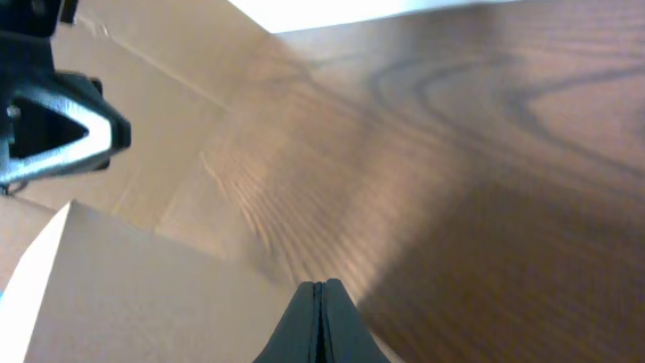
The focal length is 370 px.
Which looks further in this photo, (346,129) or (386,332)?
(346,129)

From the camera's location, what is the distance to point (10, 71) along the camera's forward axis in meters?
0.197

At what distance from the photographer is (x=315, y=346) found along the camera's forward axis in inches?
2.75

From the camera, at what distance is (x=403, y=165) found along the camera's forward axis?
13.68 inches

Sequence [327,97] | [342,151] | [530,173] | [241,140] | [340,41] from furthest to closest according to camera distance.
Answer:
1. [241,140]
2. [340,41]
3. [327,97]
4. [342,151]
5. [530,173]

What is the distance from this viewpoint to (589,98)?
0.794ft

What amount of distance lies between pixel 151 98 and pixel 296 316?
85.3cm

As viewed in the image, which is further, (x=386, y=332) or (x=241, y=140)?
(x=241, y=140)

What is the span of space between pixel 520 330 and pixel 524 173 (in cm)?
10.3

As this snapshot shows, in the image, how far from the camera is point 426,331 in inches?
10.46

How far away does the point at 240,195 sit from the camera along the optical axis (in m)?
0.593

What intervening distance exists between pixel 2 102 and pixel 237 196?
1.354ft

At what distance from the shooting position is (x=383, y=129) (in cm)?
39.0

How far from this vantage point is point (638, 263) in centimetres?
19.2

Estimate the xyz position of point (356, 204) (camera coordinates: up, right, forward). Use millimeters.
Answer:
(-23, 35, 376)

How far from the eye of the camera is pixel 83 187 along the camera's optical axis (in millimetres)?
822

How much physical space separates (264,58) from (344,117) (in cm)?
40.2

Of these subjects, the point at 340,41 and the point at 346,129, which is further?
the point at 340,41

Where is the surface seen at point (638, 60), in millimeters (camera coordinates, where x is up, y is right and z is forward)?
(76, 198, 228)

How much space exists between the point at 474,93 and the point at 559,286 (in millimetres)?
170

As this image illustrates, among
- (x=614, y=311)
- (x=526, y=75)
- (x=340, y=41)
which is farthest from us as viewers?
(x=340, y=41)

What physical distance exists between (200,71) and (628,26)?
0.774m

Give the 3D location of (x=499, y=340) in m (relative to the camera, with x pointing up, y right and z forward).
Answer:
(-0.098, 0.109, 0.228)
